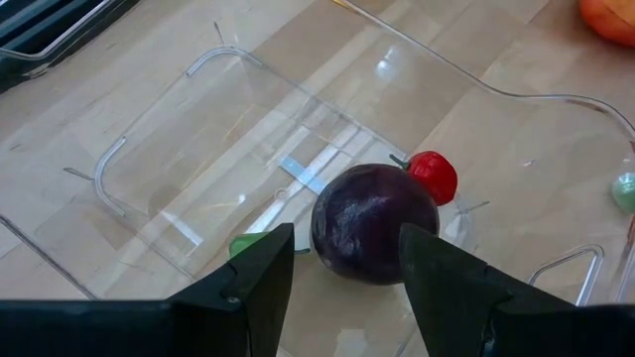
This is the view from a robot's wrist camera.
Question: Looking at the image, is the dark purple round vegetable situated on the gripper's left or right?
Answer: right

